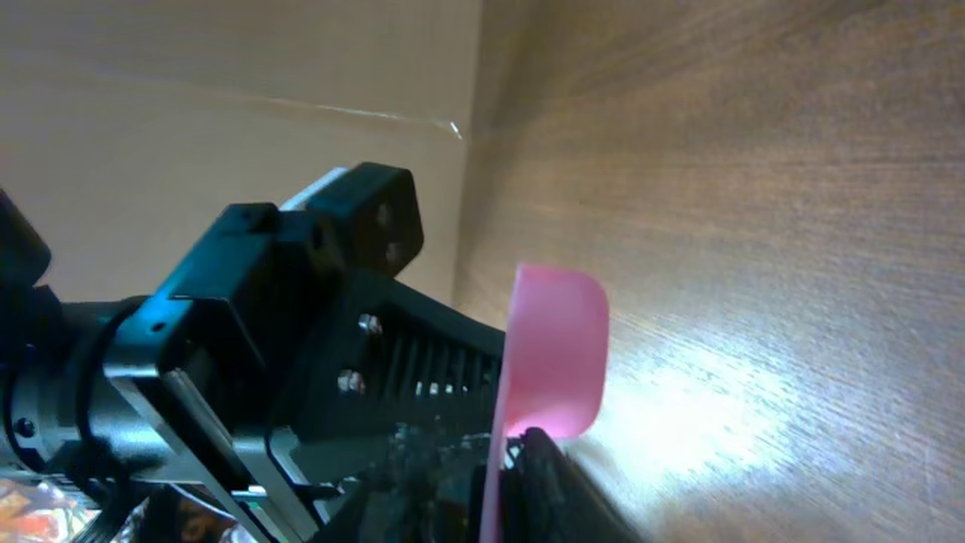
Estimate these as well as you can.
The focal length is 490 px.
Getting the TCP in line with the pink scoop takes 18 mm right and 14 mm up.
